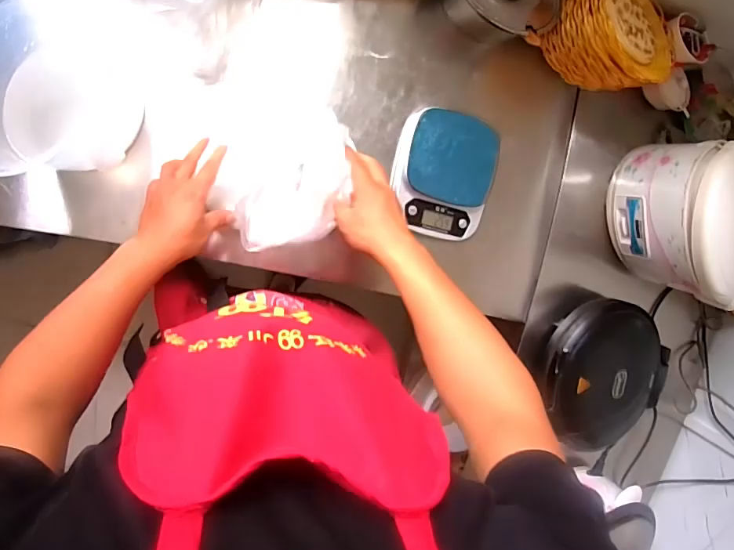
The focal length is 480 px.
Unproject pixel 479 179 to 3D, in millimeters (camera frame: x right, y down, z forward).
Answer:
(169, -146, 704)

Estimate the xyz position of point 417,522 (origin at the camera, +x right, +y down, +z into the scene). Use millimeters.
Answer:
(28, 128, 227)

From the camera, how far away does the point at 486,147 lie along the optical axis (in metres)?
0.702

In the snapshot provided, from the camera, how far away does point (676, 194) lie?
24.39 inches

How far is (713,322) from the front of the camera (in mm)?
911

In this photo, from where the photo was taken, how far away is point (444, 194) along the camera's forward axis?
693mm

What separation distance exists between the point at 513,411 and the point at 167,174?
45.7 centimetres

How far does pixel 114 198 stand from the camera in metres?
0.617

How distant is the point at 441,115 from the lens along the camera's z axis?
685mm

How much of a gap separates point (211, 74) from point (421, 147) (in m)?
0.312

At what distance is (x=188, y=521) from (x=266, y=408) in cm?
10.4

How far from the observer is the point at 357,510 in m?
0.232

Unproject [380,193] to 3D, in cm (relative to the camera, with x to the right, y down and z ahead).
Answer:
(1.7, -9.8, 57.1)

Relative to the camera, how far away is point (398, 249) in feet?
1.771

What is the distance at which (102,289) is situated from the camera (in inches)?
16.15
